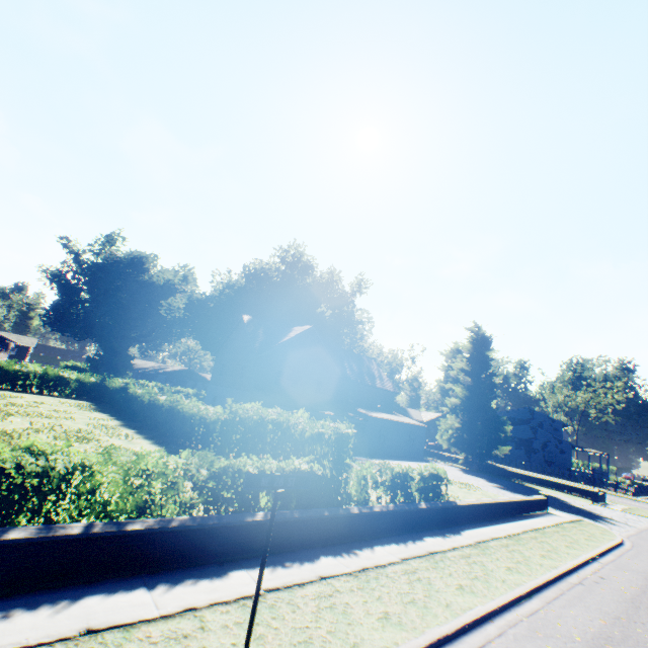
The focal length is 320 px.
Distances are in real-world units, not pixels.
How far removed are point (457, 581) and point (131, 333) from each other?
69496mm

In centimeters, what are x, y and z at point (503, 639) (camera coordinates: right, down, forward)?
(324, 569, 584)

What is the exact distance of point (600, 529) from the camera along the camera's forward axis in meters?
16.1

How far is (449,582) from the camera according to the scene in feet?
24.2

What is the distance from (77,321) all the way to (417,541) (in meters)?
68.9

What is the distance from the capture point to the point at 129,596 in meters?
4.94

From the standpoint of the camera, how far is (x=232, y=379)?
32.7 metres

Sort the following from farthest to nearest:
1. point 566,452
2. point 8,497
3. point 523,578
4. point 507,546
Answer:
point 566,452 > point 507,546 > point 523,578 > point 8,497

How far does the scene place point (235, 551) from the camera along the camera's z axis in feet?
22.2

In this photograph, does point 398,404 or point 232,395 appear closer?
point 232,395

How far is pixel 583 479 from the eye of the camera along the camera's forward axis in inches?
1572

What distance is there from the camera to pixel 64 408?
2277 cm

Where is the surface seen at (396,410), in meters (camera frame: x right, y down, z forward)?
(15.64, 18.70, 70.00)

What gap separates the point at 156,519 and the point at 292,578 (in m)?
2.83

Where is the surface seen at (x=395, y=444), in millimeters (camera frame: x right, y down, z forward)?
(7387, 12522, 33531)

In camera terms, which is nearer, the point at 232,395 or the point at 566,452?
the point at 232,395

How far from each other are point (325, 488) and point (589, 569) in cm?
908

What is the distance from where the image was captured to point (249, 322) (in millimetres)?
33719

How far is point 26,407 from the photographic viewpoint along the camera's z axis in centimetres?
2005

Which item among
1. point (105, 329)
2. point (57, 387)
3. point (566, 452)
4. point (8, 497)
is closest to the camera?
point (8, 497)

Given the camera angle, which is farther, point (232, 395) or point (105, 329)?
point (105, 329)

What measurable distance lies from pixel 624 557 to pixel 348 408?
74.2ft

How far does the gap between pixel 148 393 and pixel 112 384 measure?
1108cm
